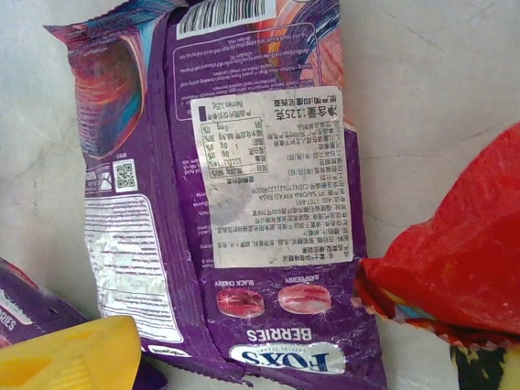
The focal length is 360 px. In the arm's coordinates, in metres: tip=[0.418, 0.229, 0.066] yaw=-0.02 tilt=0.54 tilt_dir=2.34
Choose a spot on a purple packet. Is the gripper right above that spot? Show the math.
Purple packet: at (248, 179)
Going straight down, the gripper lands at: (332, 292)
Error right in the picture ≈ -0.027 m
Error up in the picture ≈ 0.039 m
Picture right, in the arm's axes = (cos(yaw), sin(yaw)) = (cos(-0.02), sin(-0.02)) = (1.000, -0.020)
Picture up, in the arm's axes = (-sin(yaw), cos(yaw)) = (0.020, 1.000)
Move = error right × picture right + error up × picture up = -0.027 × (1.000, -0.020) + 0.039 × (0.020, 1.000) = (-0.026, 0.040) m
Goal = tip + move = (0.418, 0.229) + (-0.026, 0.040) = (0.392, 0.269) m
Length of the move = √((-0.026)² + 0.040²) = 0.048 m
Lined up (within 0.02 m)? 0.048 ≥ 0.02, so no
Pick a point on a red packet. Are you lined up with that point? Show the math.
Red packet: at (499, 243)
Going straight down, the gripper lands at: (332, 292)
Error right in the picture ≈ 0.044 m
Error up in the picture ≈ 0.030 m
Picture right, in the arm's axes = (cos(yaw), sin(yaw)) = (cos(-0.02), sin(-0.02)) = (1.000, -0.020)
Picture up, in the arm's axes = (-sin(yaw), cos(yaw)) = (0.020, 1.000)
Move = error right × picture right + error up × picture up = 0.044 × (1.000, -0.020) + 0.030 × (0.020, 1.000) = (0.045, 0.029) m
Goal = tip + move = (0.418, 0.229) + (0.045, 0.029) = (0.463, 0.258) m
Length of the move = √(0.045² + 0.029²) = 0.054 m
Lined up (within 0.02 m)? 0.054 ≥ 0.02, so no
